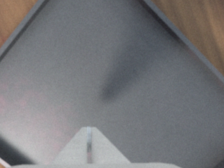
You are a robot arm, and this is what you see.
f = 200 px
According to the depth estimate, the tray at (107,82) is 18 cm from the camera.
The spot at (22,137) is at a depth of 18 cm.
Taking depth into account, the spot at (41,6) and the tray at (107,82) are 8 cm apart.
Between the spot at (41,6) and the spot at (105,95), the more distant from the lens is the spot at (105,95).
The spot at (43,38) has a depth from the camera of 16 cm.
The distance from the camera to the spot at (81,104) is 18 cm.
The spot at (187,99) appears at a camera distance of 19 cm.
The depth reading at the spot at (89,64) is 17 cm.
